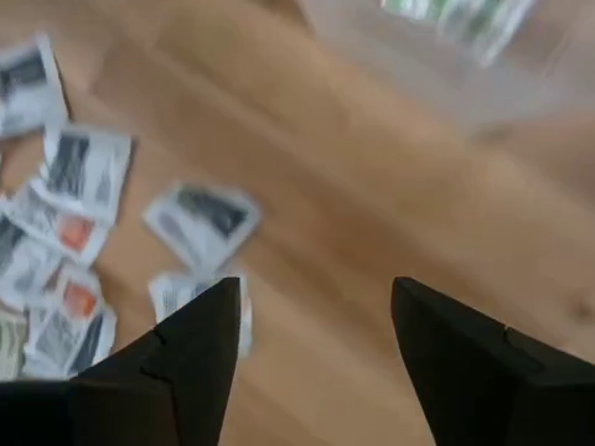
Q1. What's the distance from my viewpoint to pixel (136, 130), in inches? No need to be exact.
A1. 9 in

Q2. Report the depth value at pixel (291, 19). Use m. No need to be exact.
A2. 0.21 m

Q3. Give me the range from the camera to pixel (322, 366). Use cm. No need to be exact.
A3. 21 cm

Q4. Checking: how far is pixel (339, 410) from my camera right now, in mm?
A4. 206 mm

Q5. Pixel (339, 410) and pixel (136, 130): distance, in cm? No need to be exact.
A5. 18 cm

